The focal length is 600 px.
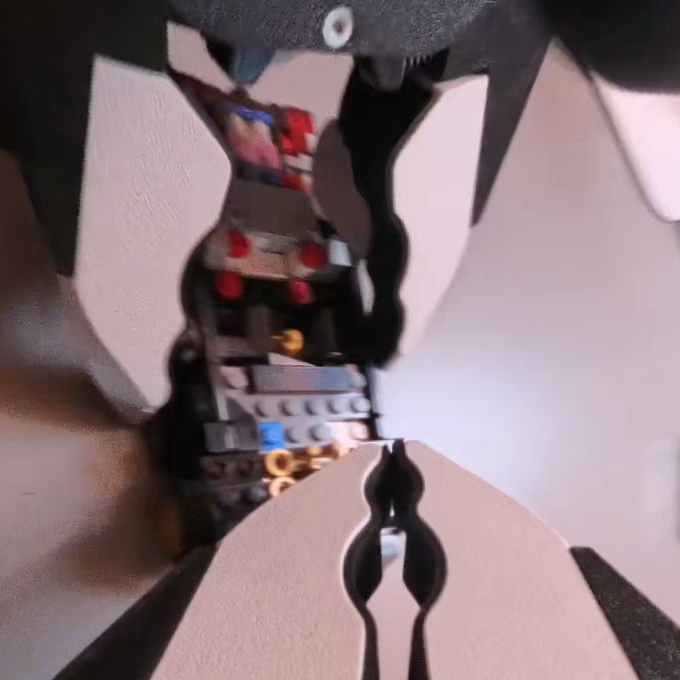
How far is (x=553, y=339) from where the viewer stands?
11.76 inches

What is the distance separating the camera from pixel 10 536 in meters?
0.152

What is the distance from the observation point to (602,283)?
33.7cm

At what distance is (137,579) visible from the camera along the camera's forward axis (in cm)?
16.3

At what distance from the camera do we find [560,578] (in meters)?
0.080

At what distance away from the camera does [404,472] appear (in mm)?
113

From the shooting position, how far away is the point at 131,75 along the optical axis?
117 millimetres

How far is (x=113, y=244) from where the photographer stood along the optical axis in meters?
0.132
